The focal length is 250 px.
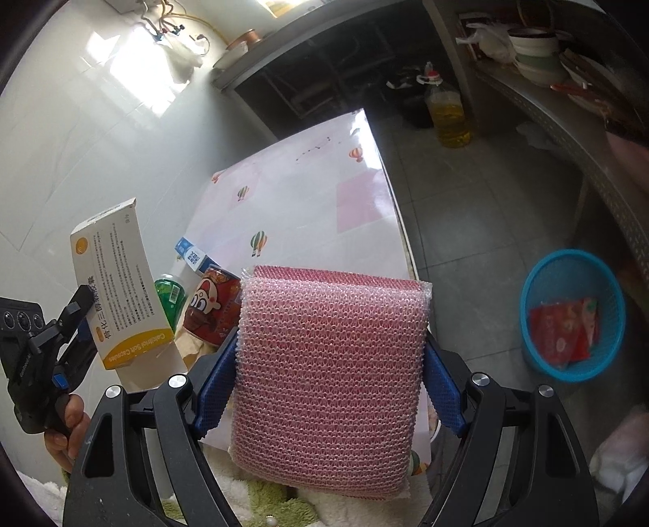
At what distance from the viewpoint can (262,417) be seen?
0.081 metres

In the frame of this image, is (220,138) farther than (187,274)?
Yes

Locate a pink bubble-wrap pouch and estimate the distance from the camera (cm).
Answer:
[331, 377], 8.6 cm

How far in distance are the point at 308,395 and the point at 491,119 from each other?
115.8 centimetres

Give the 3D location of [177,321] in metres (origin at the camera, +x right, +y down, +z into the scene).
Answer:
(-0.272, 0.094, 0.369)

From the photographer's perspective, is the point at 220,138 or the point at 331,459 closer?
the point at 331,459

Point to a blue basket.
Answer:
(572,312)

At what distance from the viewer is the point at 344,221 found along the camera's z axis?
294 mm

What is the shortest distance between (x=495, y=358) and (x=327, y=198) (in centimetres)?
52.8

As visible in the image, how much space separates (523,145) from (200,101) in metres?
1.375

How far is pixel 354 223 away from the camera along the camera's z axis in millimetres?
284

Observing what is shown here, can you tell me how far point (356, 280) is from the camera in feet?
0.344

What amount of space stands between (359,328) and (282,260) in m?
0.237

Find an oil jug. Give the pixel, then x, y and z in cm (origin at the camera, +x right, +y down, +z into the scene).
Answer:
(448,116), at (47.6, -61.9, 79.0)

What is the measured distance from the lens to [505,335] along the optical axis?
487 millimetres

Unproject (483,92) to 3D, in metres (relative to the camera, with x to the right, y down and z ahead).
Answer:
(0.592, -0.684, 0.647)

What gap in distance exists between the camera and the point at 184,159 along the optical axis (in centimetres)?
69.0

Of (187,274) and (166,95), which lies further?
(166,95)

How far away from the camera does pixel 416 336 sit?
9.3 centimetres

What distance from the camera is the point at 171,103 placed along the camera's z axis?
65.9 cm
